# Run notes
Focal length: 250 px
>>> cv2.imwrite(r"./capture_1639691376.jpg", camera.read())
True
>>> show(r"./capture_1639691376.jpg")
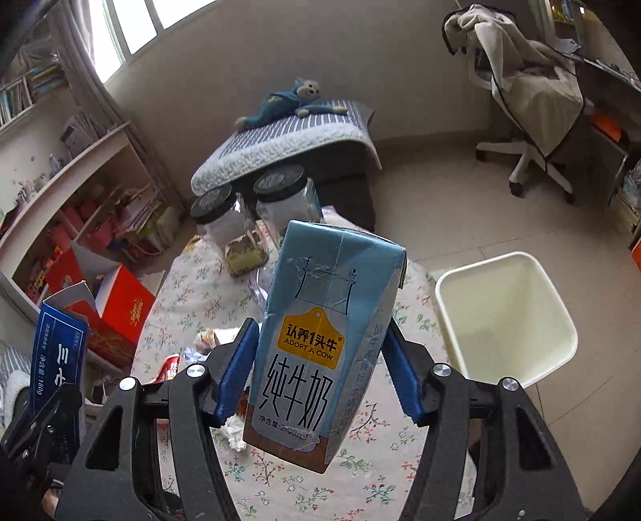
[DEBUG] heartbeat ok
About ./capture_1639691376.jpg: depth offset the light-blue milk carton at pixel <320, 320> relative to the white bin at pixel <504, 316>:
-322mm
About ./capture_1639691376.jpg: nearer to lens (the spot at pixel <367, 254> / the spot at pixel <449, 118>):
the spot at pixel <367, 254>
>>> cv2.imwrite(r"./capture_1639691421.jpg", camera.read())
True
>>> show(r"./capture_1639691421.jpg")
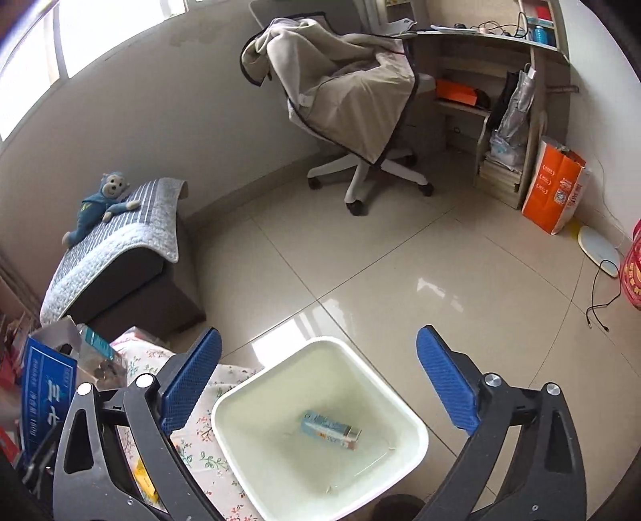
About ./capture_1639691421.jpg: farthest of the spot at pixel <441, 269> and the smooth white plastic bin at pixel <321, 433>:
the spot at pixel <441, 269>
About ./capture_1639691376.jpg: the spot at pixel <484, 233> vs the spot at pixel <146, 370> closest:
the spot at pixel <146, 370>
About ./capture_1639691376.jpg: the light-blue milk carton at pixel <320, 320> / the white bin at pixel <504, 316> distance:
520mm
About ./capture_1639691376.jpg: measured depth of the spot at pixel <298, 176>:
386mm
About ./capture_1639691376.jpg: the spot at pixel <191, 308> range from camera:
475mm
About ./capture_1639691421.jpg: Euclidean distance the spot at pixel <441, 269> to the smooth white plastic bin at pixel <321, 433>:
564mm
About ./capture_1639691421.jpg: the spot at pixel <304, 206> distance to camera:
1064mm
